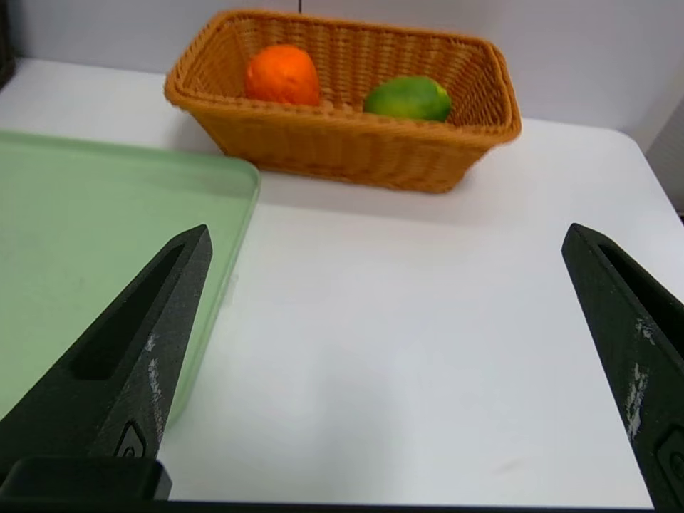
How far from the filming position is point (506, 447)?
0.283 meters

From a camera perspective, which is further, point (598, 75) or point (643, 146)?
point (643, 146)

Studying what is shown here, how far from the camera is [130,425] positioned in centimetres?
7.8

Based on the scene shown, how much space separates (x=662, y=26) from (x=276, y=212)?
0.436 meters

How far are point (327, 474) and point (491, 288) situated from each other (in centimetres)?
19.6

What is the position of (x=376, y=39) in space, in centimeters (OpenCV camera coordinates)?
(3.6, -22.5, 48.3)

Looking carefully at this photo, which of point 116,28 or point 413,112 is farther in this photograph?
point 116,28

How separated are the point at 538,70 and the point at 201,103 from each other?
374 mm

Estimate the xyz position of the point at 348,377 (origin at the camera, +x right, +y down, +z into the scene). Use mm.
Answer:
(4, 80, 308)

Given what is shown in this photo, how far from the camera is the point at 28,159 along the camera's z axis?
0.434 meters

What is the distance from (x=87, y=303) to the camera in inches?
12.91

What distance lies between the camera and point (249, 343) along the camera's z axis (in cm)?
31.9

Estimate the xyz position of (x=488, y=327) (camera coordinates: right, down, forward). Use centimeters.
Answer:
(11.0, 5.3, 34.6)

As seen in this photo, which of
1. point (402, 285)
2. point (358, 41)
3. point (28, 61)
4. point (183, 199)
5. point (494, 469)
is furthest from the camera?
point (28, 61)

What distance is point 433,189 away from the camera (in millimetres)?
434

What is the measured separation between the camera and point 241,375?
11.91 inches

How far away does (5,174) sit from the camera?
41.7cm

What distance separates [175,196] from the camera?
1.364 ft

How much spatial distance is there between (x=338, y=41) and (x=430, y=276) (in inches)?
10.87

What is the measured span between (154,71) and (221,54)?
0.156 m

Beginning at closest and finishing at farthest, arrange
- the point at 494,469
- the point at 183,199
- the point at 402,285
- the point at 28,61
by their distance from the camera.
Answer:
the point at 494,469 < the point at 402,285 < the point at 183,199 < the point at 28,61

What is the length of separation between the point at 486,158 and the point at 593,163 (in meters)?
0.122

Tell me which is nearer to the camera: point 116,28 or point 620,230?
point 620,230
